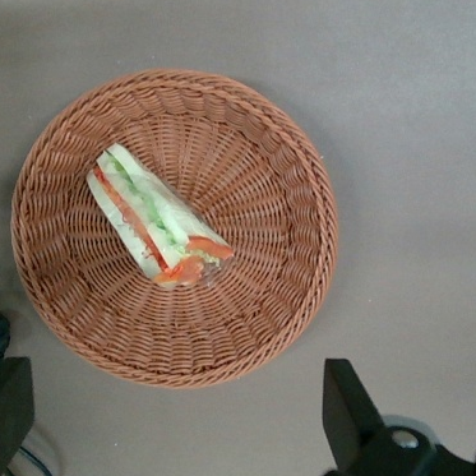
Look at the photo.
Grasp planning: width of the round reddish-brown basket at column 61, row 291 (centimetres)? No need to be exact. If it isn't there, say n/a.
29cm.
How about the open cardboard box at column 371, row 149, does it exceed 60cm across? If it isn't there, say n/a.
n/a
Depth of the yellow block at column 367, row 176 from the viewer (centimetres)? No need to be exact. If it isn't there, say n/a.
n/a
